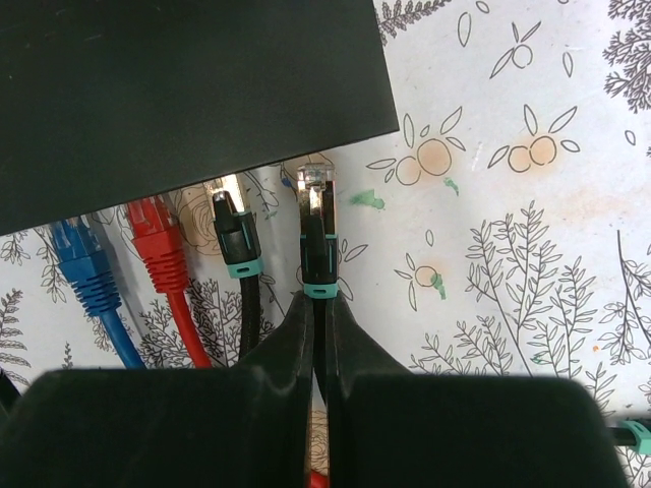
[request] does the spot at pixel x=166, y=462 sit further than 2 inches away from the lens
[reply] nope
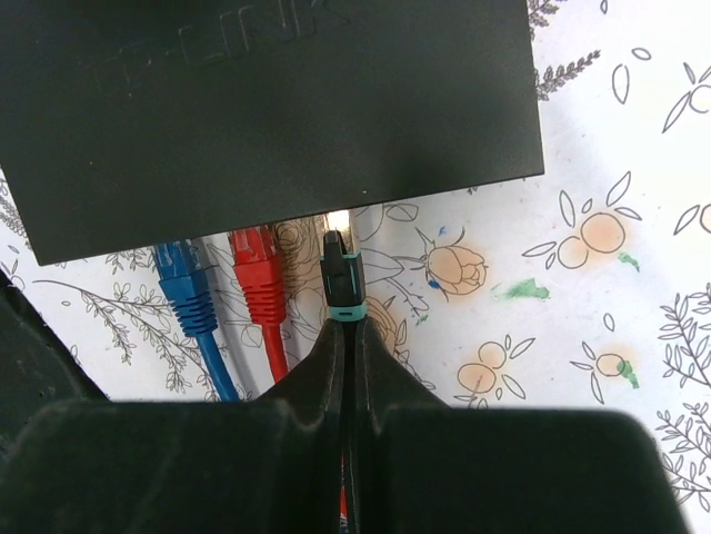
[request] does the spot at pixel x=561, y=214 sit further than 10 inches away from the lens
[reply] nope
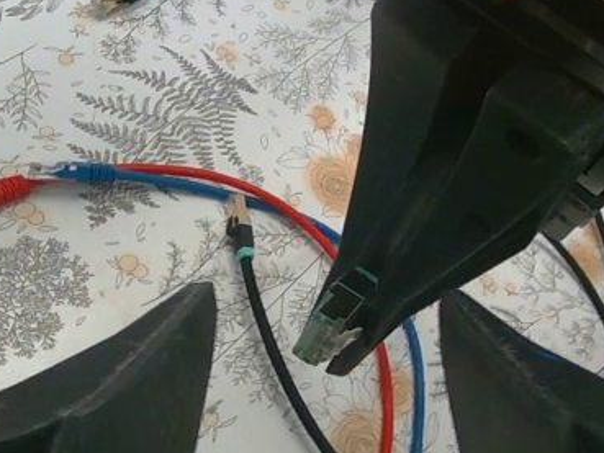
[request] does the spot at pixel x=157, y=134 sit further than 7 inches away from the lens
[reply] yep
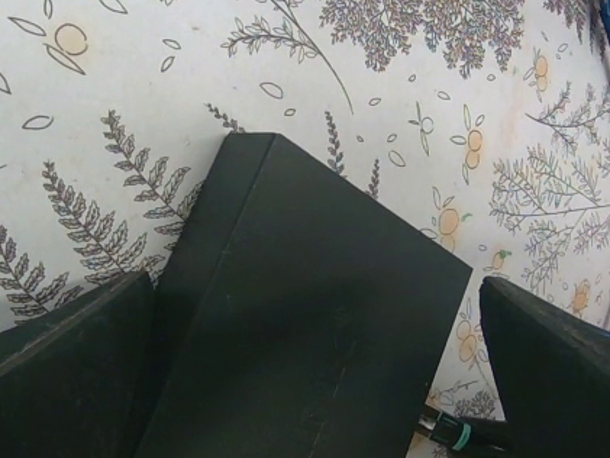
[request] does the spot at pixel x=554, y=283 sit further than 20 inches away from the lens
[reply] nope
